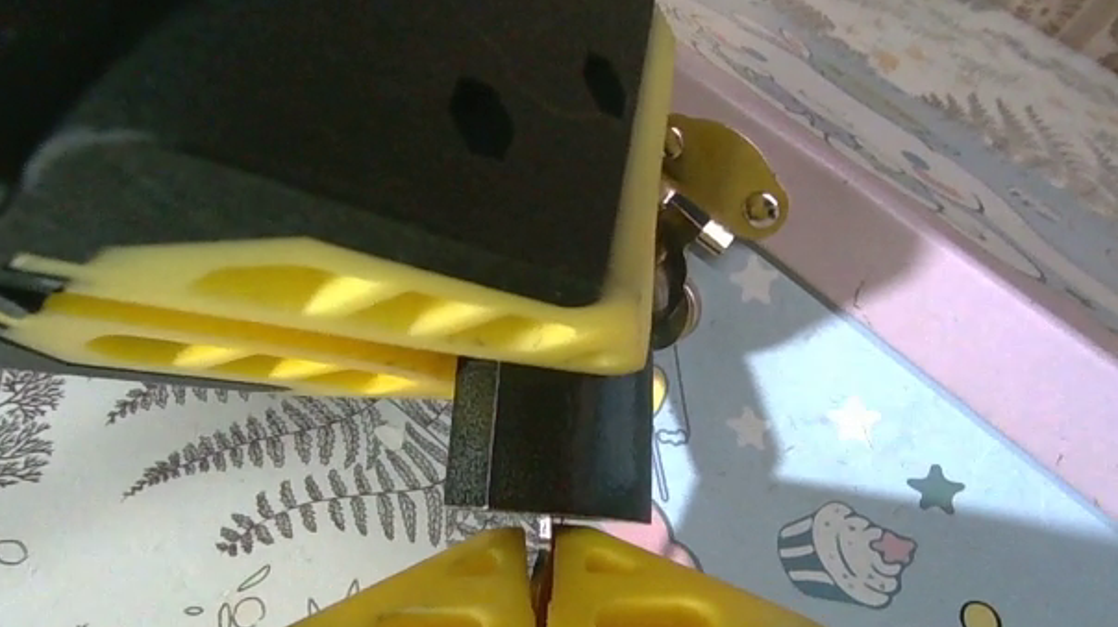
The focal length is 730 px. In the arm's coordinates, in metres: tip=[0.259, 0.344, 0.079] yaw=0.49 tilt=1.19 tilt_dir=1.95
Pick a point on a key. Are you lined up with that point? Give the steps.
Key: at (546, 531)
Where the gripper would land, going straight down: (540, 566)
Offset right in the image ≈ -0.002 m
Offset up in the image ≈ 0.001 m
Image right, in the arm's axes = (cos(yaw), sin(yaw)) = (cos(0.49), sin(0.49)) = (0.882, 0.471)
Image up, in the arm's axes = (-sin(yaw), cos(yaw)) = (-0.471, 0.882)
Move = offset right × image right + offset up × image up = -0.002 × (0.882, 0.471) + 0.001 × (-0.471, 0.882) = (-0.002, 0.000) m
Target = tip + move = (0.259, 0.344) + (-0.002, 0.000) = (0.257, 0.344) m
Distance to move = √((-0.002)² + 0.000²) = 0.002 m
Lined up (within 0.02 m)? 0.002 < 0.02, so yes
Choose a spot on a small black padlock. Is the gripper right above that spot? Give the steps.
Small black padlock: at (554, 441)
Where the gripper would land, going straight down: (540, 566)
Offset right in the image ≈ -0.004 m
Offset up in the image ≈ 0.005 m
Image right, in the arm's axes = (cos(yaw), sin(yaw)) = (cos(0.49), sin(0.49)) = (0.882, 0.471)
Image up, in the arm's axes = (-sin(yaw), cos(yaw)) = (-0.471, 0.882)
Move = offset right × image right + offset up × image up = -0.004 × (0.882, 0.471) + 0.005 × (-0.471, 0.882) = (-0.006, 0.003) m
Target = tip + move = (0.259, 0.344) + (-0.006, 0.003) = (0.253, 0.347) m
Distance to move = √((-0.006)² + 0.003²) = 0.007 m
Lined up (within 0.02 m)? 0.007 < 0.02, so yes
